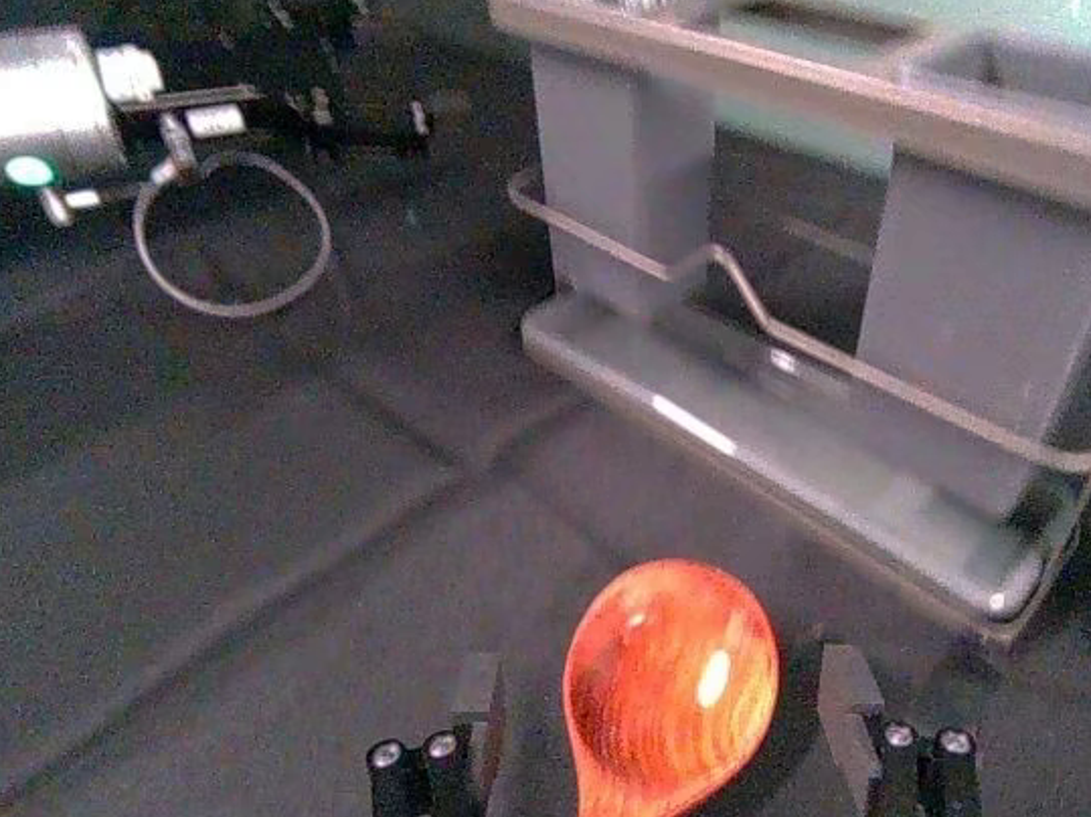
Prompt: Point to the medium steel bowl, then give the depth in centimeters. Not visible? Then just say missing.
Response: missing

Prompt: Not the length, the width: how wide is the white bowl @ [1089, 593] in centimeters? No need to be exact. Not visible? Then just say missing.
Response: missing

